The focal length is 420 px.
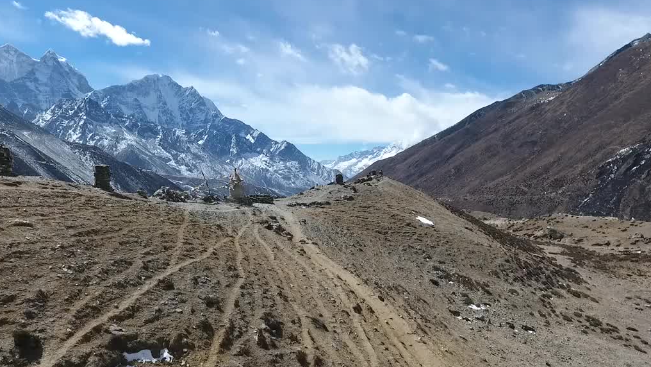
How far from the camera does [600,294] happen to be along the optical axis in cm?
3660

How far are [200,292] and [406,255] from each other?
63.7ft

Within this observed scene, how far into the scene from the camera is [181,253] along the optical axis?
17.4 m

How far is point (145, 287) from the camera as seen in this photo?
510 inches

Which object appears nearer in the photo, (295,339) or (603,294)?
(295,339)

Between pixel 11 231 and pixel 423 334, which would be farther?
pixel 423 334

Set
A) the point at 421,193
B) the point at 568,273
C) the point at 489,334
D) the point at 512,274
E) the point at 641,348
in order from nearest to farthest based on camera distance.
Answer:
the point at 489,334
the point at 641,348
the point at 512,274
the point at 568,273
the point at 421,193

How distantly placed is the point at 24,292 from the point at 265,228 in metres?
18.8

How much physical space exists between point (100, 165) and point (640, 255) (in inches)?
2463

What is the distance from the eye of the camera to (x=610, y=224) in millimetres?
73829

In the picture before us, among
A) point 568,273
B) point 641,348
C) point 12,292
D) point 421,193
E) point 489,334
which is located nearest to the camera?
point 12,292

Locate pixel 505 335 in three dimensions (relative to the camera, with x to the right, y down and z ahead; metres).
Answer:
(9.32, 7.83, 21.71)

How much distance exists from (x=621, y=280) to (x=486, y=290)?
81.5 feet

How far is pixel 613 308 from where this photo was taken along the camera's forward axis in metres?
33.0

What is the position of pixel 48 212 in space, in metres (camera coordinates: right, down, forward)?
(-11.15, 1.18, 17.20)

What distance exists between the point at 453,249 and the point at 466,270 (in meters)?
3.06

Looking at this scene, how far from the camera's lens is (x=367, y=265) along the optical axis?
25.8 meters

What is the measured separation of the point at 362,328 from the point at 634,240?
65360mm

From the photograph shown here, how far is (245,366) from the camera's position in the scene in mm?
10613

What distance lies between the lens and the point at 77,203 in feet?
67.0

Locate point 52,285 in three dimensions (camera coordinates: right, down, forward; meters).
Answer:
(-7.23, 2.72, 11.35)

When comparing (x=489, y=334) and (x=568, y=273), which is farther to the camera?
(x=568, y=273)

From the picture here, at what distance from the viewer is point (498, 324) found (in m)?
23.1
